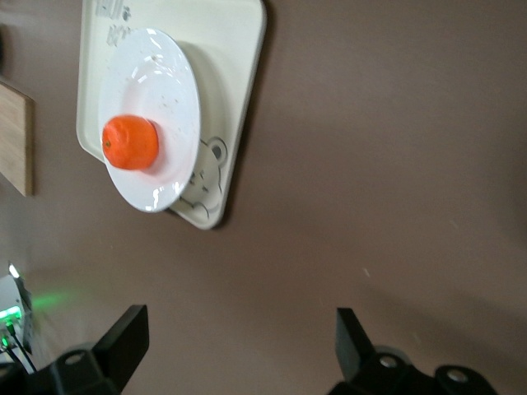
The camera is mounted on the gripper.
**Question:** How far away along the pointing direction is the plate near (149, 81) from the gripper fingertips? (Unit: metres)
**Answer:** Around 0.277 metres.

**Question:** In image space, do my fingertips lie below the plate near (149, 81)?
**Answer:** Yes.

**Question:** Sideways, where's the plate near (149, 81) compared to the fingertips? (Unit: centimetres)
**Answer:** 13.9 centimetres left.

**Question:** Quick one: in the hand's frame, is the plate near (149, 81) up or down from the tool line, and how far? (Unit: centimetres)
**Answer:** 18.3 centimetres up.

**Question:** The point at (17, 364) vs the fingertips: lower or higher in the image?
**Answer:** Lower.

